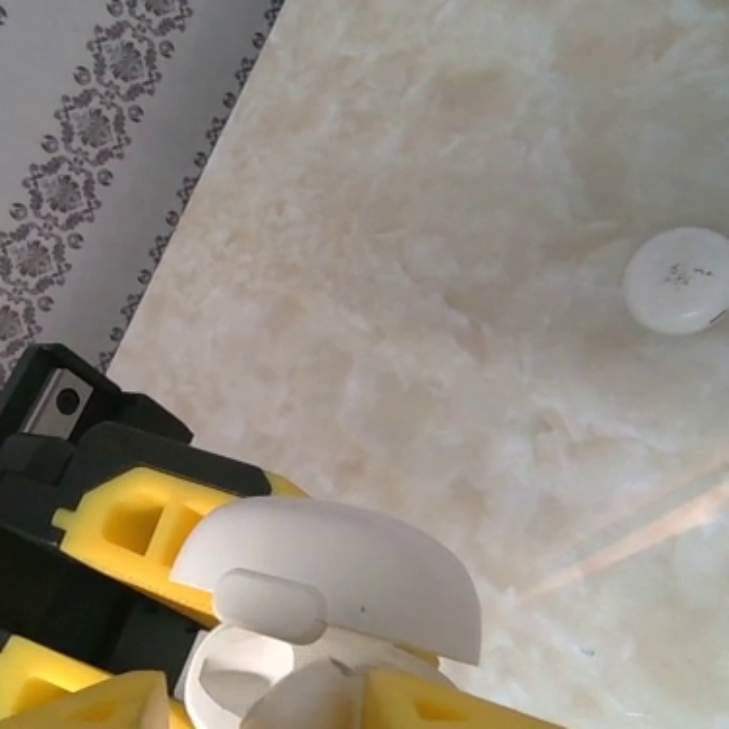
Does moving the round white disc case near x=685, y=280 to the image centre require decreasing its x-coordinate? Yes
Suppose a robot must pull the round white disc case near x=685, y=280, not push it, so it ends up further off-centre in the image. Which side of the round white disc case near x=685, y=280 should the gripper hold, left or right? Right
